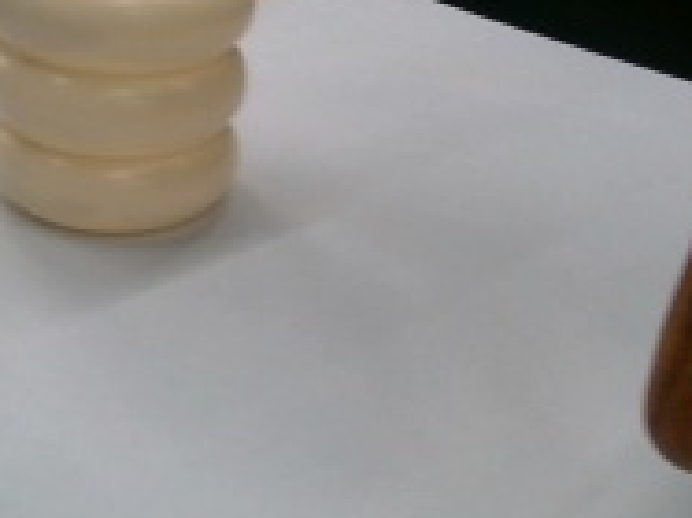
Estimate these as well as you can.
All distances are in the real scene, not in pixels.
**Question:** Distance of point column 246, row 157 relative to point column 349, row 323?
**Answer:** ~4.9 in

**Question:** Need the closer of point column 279, row 138 and point column 349, row 297 to the camera.
**Answer:** point column 349, row 297

**Question:** How far is point column 519, row 345 from me, looking through this camera?
**Answer:** ~11.1 in

**Question:** Estimate how far from the lens point column 349, row 323 is.
**Answer:** ~10.9 in

**Question:** So is point column 371, row 434 further from the camera than 4 in, would you say? Reply YES or NO.
**Answer:** YES

**Question:** how far point column 168, row 61 from point column 349, row 297
**Answer:** ~4.1 in

**Question:** point column 246, row 157 vs point column 168, row 61, which is further away
**Answer:** point column 246, row 157

**Question:** Measure point column 519, row 345 to point column 371, row 434, straight line.
**Answer:** ~2.8 in

